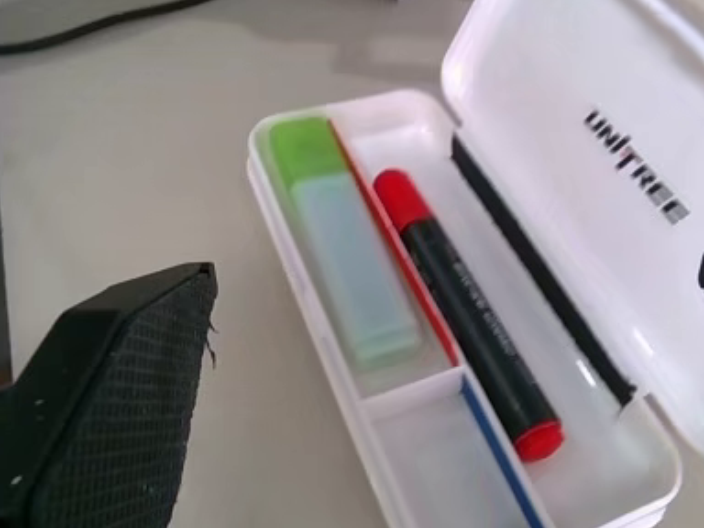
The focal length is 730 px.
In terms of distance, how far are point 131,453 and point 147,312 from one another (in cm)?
1.5

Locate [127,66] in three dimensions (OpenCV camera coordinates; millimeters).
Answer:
(-110, -97, 358)

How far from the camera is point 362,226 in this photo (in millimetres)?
268

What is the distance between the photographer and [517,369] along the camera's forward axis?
0.759 ft

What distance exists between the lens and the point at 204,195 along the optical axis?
0.31 m

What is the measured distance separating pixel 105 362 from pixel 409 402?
175 millimetres

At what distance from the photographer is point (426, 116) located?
0.32 m

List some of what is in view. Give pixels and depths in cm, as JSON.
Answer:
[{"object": "red-and-blue stick", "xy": [508, 472], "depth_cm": 22.0}, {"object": "thin black pen", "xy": [536, 275], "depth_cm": 26.5}, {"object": "red marker", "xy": [470, 321], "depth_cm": 24.3}, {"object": "green-capped highlighter", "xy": [343, 230], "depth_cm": 26.9}]

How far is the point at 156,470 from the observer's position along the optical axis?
0.267ft

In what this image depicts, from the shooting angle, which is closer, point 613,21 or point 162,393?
point 162,393

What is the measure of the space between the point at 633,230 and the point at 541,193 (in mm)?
45

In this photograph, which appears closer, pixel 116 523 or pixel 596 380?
pixel 116 523

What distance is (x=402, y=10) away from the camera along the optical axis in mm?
386

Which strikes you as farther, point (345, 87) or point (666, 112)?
point (345, 87)

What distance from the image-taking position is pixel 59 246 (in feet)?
0.95

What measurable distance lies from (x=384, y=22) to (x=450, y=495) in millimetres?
253

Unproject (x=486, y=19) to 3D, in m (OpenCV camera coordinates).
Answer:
(0.054, -0.099, 0.283)

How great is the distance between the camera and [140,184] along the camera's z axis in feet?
1.02
